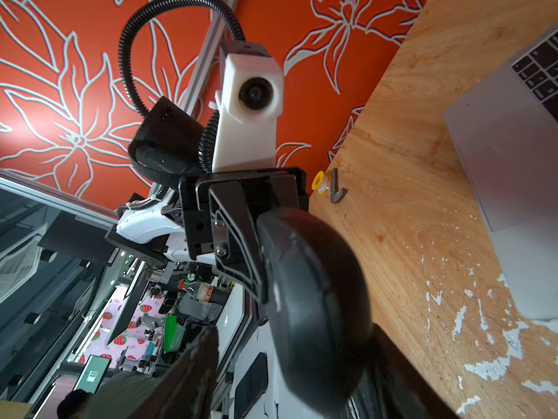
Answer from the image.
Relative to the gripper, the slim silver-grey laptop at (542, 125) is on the right.
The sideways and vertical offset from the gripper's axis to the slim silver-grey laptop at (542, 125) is 0.27 m to the right and 0.05 m up.
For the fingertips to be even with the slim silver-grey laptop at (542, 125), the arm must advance 0.21 m.
